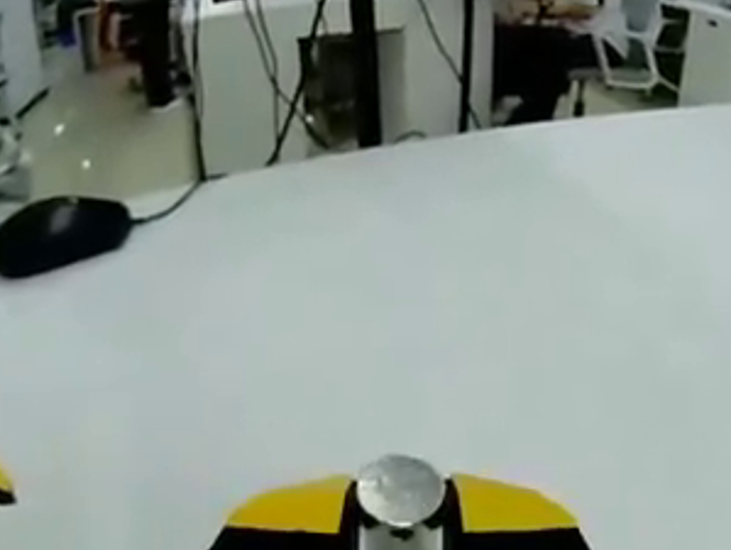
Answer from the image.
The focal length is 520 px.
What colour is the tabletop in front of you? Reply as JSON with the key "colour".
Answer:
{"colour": "white"}
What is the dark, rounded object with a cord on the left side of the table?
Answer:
It is a wired computer mouse.
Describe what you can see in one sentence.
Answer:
A mostly bare white table with a black wired mouse on its left side, yellow and black gripper parts at the bottom edge, and an office-like room with cables and a chair in the background.
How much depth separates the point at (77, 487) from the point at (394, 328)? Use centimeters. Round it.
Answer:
7 cm
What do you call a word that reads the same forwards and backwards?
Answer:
A palindrome
